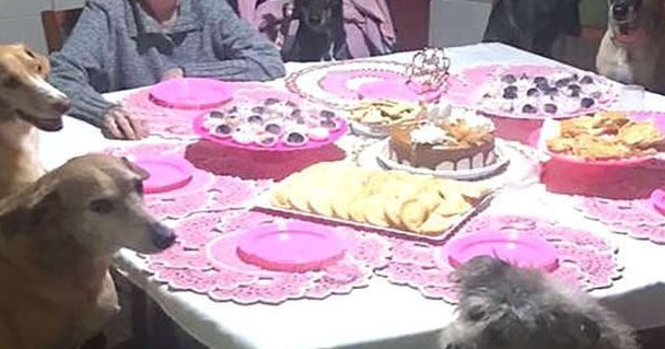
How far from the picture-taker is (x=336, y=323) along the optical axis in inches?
57.2

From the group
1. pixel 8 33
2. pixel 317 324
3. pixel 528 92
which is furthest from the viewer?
pixel 8 33

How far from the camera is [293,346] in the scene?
1.40 m

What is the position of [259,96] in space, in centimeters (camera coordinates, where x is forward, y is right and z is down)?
(232, -15, -16)

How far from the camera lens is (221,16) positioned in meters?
2.62

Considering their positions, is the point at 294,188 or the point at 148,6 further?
the point at 148,6

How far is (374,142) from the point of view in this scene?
6.83 ft

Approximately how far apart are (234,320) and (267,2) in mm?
1857

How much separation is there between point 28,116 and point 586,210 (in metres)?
0.90

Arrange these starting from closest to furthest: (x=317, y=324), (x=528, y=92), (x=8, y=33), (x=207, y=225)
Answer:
(x=317, y=324) → (x=207, y=225) → (x=528, y=92) → (x=8, y=33)

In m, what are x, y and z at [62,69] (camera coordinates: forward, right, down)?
(2.34, -0.54, -0.21)

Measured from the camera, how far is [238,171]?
194cm

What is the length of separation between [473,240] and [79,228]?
0.55 m

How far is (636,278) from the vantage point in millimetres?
1570

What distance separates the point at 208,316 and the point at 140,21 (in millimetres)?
1228

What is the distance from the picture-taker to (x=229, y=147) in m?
2.02

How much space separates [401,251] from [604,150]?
1.50 feet

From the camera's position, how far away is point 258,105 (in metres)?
2.14

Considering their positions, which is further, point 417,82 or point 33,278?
point 417,82

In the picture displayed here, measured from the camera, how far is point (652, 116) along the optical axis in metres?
2.22

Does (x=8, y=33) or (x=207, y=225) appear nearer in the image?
(x=207, y=225)

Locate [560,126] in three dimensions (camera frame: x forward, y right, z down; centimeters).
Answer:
(203, 40, -9)

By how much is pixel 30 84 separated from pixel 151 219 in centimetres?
43
